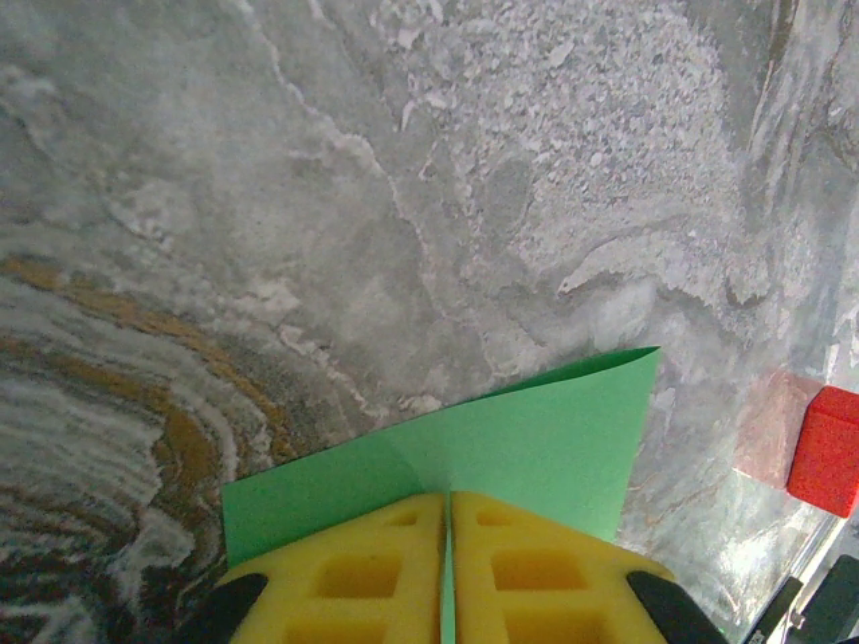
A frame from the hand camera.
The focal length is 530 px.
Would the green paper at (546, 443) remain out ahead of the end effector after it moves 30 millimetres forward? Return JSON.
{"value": false}
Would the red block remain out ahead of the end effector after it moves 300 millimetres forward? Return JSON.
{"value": false}
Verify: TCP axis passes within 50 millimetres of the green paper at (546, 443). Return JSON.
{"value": true}
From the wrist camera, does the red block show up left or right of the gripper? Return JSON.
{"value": "right"}
